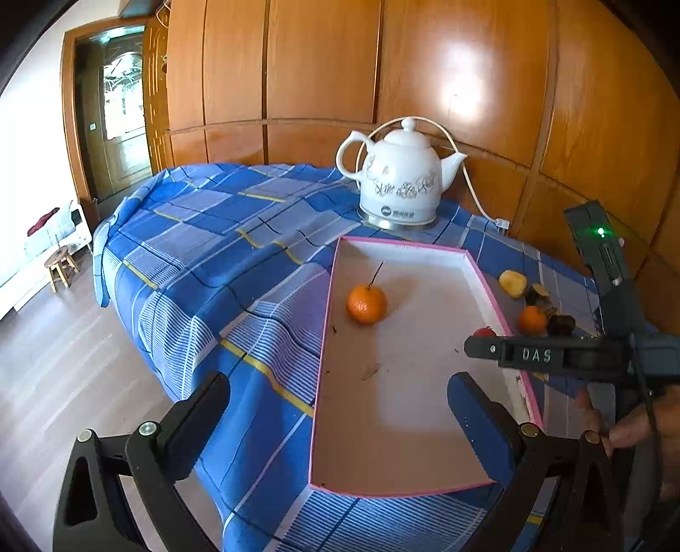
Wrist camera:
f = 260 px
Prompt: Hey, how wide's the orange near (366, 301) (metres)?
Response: 0.041 m.

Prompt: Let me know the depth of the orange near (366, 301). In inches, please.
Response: 10.0 in.

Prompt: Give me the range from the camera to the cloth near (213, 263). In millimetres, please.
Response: 334 mm.

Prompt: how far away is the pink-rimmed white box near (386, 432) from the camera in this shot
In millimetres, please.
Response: 185 mm.

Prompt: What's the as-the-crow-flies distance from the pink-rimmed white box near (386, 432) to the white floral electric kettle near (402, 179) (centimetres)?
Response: 36.4 cm.

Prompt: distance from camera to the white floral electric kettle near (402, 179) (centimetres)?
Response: 38.5 cm.

